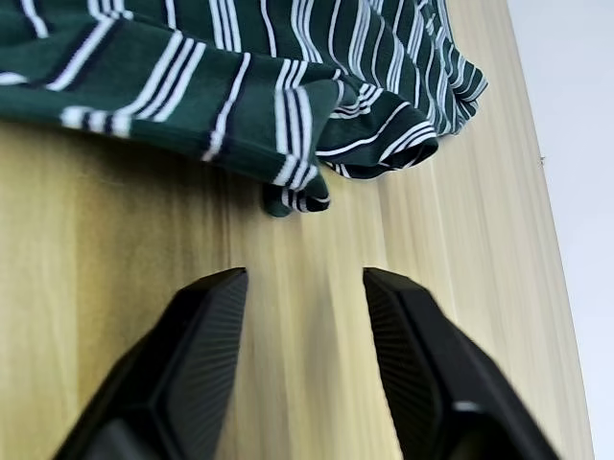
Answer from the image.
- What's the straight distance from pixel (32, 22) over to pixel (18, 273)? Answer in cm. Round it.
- Roughly 7 centimeters.
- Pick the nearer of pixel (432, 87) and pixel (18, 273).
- Pixel (18, 273).
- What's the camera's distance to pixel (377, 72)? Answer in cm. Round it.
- Roughly 19 centimeters.
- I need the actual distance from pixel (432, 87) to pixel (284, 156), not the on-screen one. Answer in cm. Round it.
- Roughly 23 centimeters.
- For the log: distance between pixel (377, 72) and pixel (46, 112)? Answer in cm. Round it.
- Roughly 18 centimeters.
